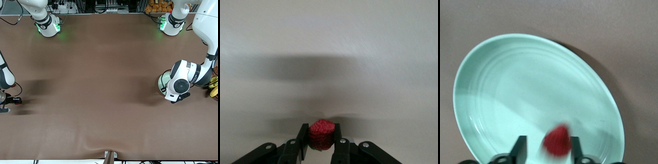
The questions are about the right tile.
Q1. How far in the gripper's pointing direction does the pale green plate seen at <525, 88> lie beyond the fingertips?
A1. 4.1 cm

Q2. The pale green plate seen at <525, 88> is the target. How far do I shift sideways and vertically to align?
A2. left: 2.8 cm; up: 5.6 cm

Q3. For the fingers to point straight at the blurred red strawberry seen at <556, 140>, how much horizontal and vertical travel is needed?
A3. right: 0.8 cm; up: 0.4 cm

